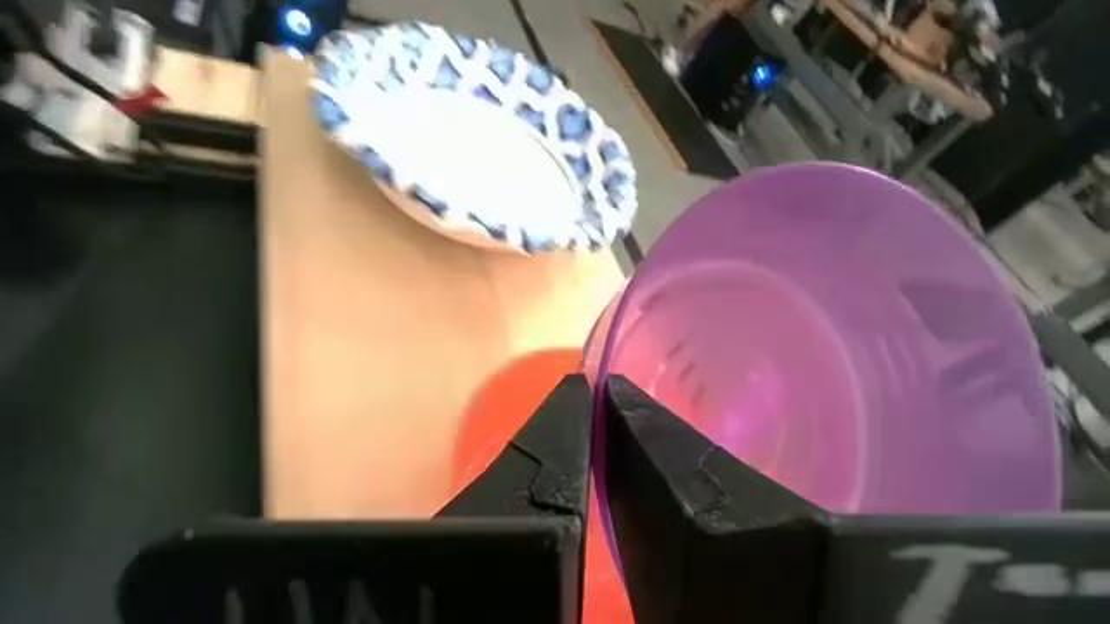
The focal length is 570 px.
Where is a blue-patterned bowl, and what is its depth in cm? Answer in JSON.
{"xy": [463, 123], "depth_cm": 32.9}
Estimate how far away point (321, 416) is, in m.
0.203
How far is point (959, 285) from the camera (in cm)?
14.4
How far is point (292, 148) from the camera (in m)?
0.279
